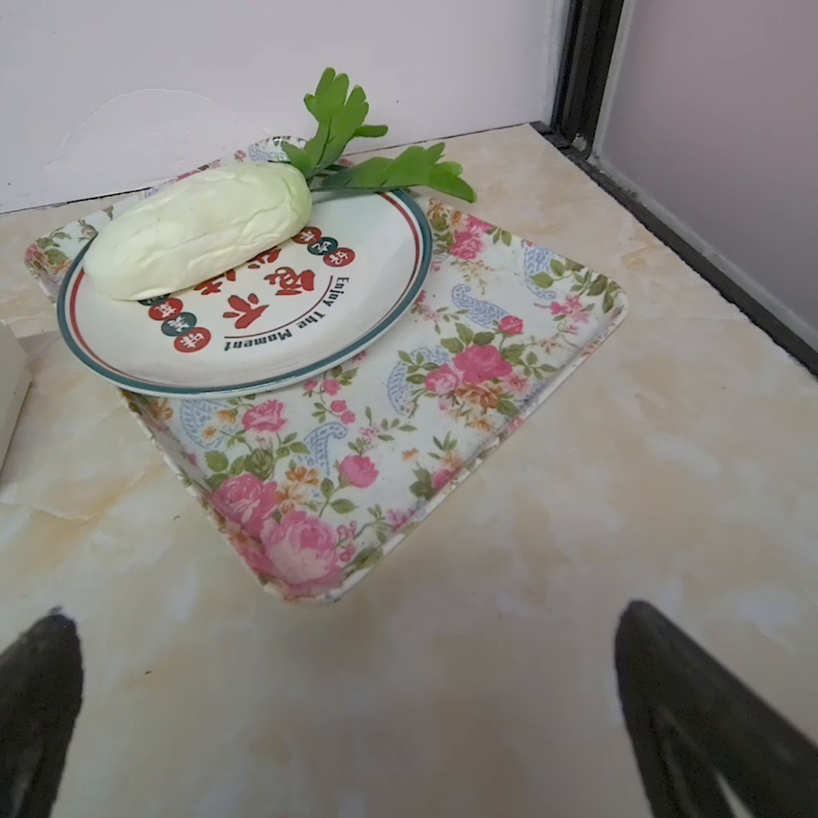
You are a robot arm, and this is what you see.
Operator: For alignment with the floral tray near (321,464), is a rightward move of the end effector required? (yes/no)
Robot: No
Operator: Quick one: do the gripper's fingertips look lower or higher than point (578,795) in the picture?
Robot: Higher
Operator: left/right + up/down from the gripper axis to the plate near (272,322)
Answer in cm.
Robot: 4.1 centimeters left, 3.8 centimeters down
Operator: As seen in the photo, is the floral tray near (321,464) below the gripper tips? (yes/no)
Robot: No
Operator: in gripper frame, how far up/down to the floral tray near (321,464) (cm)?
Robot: 6.3 centimeters down
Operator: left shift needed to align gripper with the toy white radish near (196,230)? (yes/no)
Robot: Yes
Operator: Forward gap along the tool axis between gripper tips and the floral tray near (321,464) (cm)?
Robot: Roughly 12.1 centimeters
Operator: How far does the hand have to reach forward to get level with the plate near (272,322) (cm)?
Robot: Roughly 19.7 centimeters
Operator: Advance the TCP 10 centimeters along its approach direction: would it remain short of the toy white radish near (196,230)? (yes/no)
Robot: Yes
